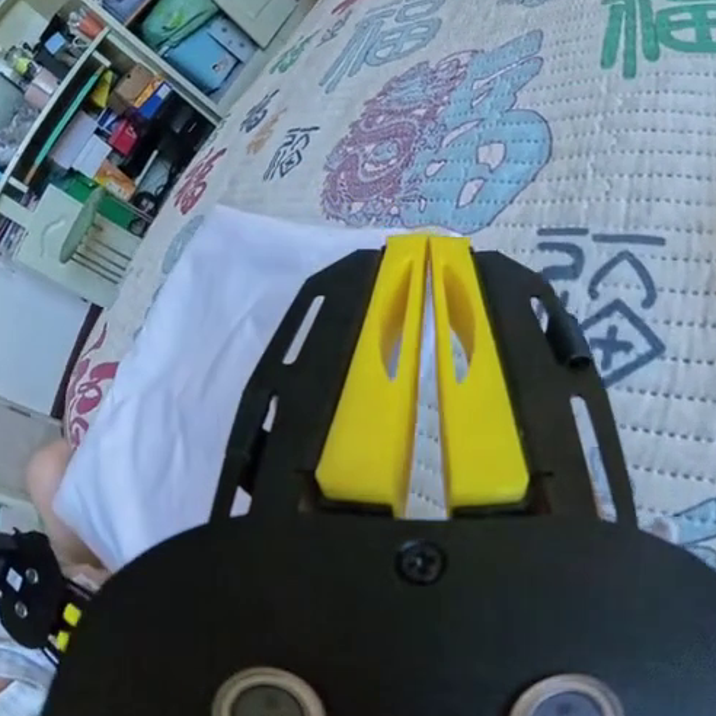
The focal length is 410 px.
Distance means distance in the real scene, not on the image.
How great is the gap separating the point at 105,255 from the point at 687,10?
234.5cm

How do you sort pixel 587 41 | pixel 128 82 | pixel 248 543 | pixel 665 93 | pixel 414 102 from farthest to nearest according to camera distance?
pixel 128 82 → pixel 414 102 → pixel 587 41 → pixel 665 93 → pixel 248 543

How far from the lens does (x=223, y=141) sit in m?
0.602

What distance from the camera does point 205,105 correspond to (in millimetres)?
1969

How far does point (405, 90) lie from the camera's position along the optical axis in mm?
304

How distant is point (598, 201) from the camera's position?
0.168m

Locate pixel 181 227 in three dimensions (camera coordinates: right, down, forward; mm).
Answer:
(-268, -178, 563)

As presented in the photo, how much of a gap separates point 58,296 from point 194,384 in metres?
2.856

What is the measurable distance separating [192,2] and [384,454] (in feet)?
8.929

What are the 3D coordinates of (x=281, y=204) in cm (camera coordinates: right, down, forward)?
(-7.7, -14.3, 37.3)

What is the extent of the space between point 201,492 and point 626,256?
1.082ft

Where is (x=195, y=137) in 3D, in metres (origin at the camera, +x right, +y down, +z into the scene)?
(-0.959, -1.163, 1.993)

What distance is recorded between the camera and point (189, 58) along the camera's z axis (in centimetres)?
189.6

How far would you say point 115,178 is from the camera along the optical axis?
210.5 centimetres

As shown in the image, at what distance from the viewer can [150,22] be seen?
1652 millimetres

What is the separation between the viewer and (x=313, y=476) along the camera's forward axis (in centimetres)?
7.1

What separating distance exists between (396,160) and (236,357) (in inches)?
7.94

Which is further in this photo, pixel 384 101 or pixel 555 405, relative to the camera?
pixel 384 101

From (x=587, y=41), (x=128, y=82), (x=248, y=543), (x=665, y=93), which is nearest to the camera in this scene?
(x=248, y=543)

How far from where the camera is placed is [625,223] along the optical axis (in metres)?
0.157

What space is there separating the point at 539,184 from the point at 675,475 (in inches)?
6.36

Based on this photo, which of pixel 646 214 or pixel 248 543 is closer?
pixel 248 543

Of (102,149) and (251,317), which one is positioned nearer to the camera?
(251,317)
